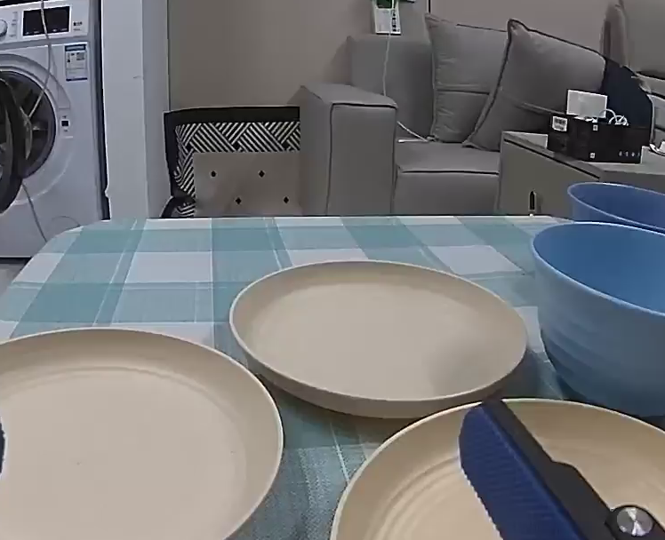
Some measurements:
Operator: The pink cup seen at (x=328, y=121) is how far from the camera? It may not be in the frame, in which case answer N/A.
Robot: N/A
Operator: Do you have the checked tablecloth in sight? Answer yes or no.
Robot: yes
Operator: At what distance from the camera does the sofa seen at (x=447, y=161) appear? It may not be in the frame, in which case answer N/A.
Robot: 159.5 cm
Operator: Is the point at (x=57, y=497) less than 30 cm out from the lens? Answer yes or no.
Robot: yes
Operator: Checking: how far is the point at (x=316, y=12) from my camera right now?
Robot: 197.1 cm
